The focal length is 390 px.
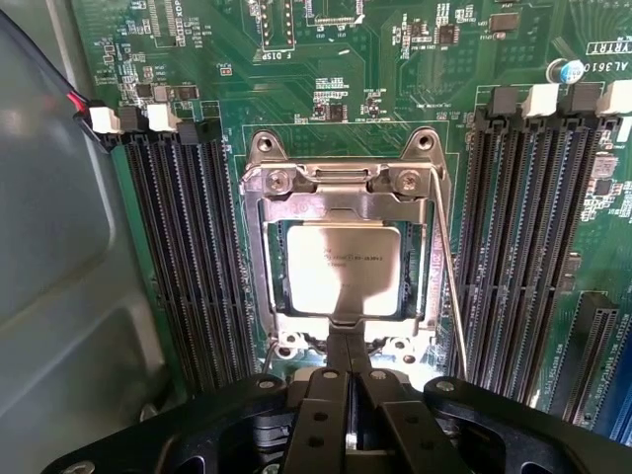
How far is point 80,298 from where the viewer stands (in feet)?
0.470

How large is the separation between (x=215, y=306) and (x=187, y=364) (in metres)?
0.045

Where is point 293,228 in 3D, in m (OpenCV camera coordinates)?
(-0.008, -0.005, 0.146)

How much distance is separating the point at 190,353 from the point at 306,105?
0.130 metres

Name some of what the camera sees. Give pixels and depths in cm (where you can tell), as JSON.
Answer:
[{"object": "cpu", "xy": [341, 266], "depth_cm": 15.0}, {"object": "green motherboard", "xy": [396, 59], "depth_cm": 12.4}, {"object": "thin wire lever", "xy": [452, 286]}]

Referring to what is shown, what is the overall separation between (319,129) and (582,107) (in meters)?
0.079

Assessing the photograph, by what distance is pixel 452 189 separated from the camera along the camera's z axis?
13.8 centimetres

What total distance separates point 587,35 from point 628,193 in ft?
0.179

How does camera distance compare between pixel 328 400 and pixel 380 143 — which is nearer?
pixel 328 400

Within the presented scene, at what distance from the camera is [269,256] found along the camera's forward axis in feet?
0.513

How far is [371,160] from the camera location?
136 millimetres

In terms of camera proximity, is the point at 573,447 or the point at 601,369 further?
the point at 601,369

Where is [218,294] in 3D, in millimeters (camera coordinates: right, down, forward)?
(-42, 23, 171)

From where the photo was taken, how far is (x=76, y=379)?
0.144 m

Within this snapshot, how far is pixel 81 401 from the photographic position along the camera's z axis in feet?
0.484

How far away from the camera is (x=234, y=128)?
142mm

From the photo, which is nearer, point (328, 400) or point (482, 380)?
point (328, 400)

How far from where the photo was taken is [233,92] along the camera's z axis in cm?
13.6
